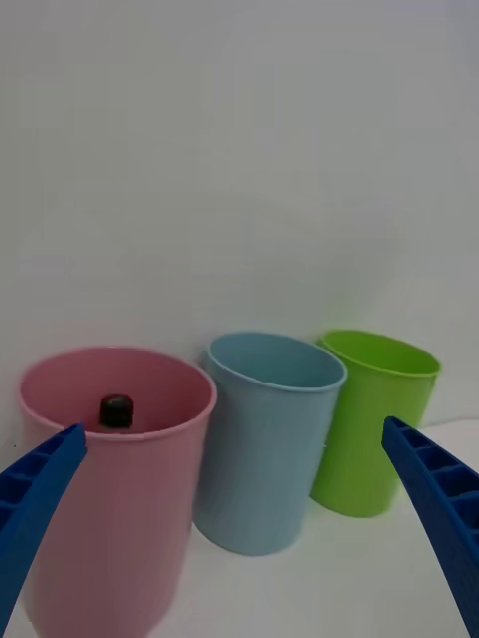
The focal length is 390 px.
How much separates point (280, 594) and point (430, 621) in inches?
6.26

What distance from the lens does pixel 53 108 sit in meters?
0.366

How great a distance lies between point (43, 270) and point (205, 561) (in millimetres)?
363

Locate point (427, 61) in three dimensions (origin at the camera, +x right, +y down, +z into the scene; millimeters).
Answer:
(257, -352, 526)

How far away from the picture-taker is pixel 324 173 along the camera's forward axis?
20.11 inches

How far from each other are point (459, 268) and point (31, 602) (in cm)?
75.8

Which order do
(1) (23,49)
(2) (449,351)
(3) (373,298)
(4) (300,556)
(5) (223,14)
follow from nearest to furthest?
(1) (23,49) → (5) (223,14) → (4) (300,556) → (3) (373,298) → (2) (449,351)

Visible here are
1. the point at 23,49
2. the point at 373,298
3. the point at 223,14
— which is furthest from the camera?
the point at 373,298

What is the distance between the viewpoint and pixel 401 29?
1.619ft

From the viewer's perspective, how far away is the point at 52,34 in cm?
34.9

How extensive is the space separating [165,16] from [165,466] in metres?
0.417

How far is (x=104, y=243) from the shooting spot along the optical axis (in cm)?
41.9

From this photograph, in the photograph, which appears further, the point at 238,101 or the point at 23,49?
the point at 238,101

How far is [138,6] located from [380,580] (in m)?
0.654

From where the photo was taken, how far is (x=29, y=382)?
33.2cm

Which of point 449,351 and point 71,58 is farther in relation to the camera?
point 449,351

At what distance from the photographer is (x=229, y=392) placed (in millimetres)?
406

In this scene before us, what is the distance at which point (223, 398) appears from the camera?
1.356ft

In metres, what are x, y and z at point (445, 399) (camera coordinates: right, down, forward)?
(0.435, 0.164, 0.818)

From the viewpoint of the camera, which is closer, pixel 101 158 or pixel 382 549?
pixel 101 158

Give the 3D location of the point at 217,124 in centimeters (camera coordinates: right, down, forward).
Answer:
(-2.3, -21.9, 43.3)

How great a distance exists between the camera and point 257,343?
0.531 m

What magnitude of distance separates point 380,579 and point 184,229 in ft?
1.518
